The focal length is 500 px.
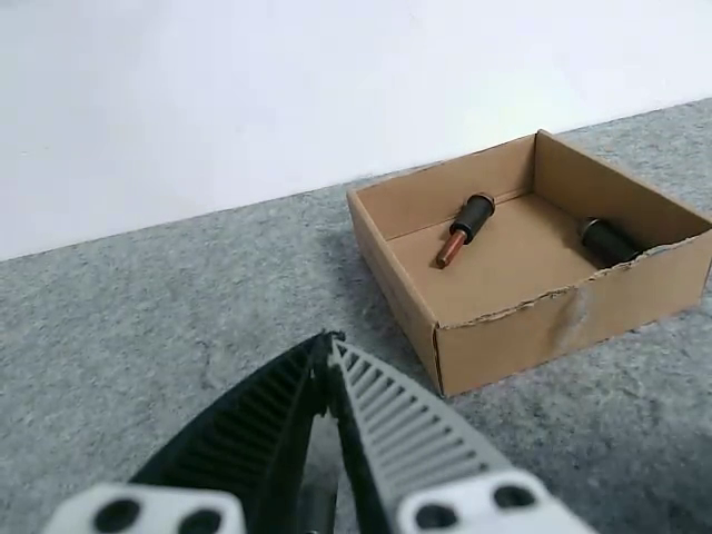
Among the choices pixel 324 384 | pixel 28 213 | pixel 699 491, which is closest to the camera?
pixel 324 384

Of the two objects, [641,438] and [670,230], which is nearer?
[641,438]

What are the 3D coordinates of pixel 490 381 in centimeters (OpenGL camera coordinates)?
(6.7, -5.8, -25.2)

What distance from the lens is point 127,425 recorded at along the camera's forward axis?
277 millimetres

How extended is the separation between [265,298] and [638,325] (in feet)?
0.74

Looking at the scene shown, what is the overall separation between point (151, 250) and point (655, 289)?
1.211ft

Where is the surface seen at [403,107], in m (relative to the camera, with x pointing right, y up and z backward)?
(0.039, 0.137, -0.432)

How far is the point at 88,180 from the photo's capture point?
0.44 meters

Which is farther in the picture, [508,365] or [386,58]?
[386,58]

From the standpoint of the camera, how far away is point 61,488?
25.2 cm

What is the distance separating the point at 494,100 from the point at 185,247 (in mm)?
293

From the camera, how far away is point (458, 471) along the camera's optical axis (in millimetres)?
77

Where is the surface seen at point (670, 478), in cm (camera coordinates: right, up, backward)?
(12.5, -8.5, -20.1)

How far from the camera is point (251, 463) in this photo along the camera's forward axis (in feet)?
0.28

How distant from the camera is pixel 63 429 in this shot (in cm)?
28.3

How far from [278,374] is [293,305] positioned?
22.9 centimetres

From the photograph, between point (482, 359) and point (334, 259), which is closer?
point (482, 359)

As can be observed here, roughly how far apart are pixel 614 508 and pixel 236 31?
1.262ft

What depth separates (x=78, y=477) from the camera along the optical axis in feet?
0.84

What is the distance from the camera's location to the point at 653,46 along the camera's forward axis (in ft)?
1.39

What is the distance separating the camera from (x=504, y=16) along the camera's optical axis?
1.310 feet

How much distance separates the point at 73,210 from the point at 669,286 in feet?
1.51

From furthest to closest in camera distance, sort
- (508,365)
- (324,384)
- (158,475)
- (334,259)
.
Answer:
(334,259)
(508,365)
(324,384)
(158,475)
